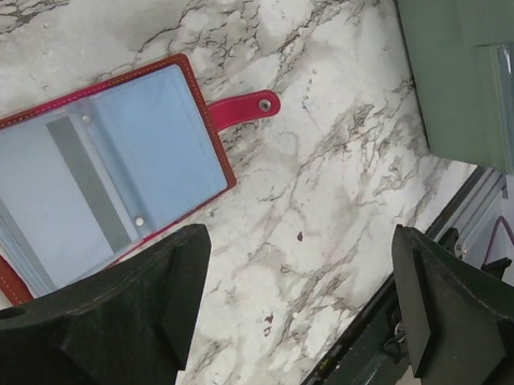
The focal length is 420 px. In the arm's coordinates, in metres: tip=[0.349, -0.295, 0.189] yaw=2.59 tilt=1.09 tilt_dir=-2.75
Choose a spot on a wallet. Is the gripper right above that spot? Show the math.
Wallet: pixel (82, 176)
Spot straight below the gripper: (111, 200)
Error right in the picture ≈ -0.016 m
Error up in the picture ≈ 0.015 m
Picture right, in the arm's axes = (cos(yaw), sin(yaw)) = (cos(2.59), sin(2.59)) = (-0.852, 0.524)
Picture up, in the arm's axes = (-sin(yaw), cos(yaw)) = (-0.524, -0.852)
Move = error right × picture right + error up × picture up = -0.016 × (-0.852, 0.524) + 0.015 × (-0.524, -0.852) = (0.006, -0.021) m
New position = tip + move = (0.349, -0.295) + (0.006, -0.021) = (0.355, -0.316) m
Length of the move = √(0.006² + (-0.021)²) = 0.022 m
Lined up (within 0.02 m)? 0.022 ≥ 0.02, so no
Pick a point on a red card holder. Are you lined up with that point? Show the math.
Red card holder: pixel (225, 113)
Spot straight below the gripper: (111, 200)
Error right in the picture ≈ 0.086 m
Error up in the picture ≈ 0.058 m
Picture right, in the arm's axes = (cos(yaw), sin(yaw)) = (cos(2.59), sin(2.59)) = (-0.852, 0.524)
Picture up, in the arm's axes = (-sin(yaw), cos(yaw)) = (-0.524, -0.852)
Move = error right × picture right + error up × picture up = 0.086 × (-0.852, 0.524) + 0.058 × (-0.524, -0.852) = (-0.104, -0.004) m
New position = tip + move = (0.349, -0.295) + (-0.104, -0.004) = (0.245, -0.299) m
Length of the move = √((-0.104)² + (-0.004)²) = 0.104 m
Lined up (within 0.02 m)? 0.104 ≥ 0.02, so no
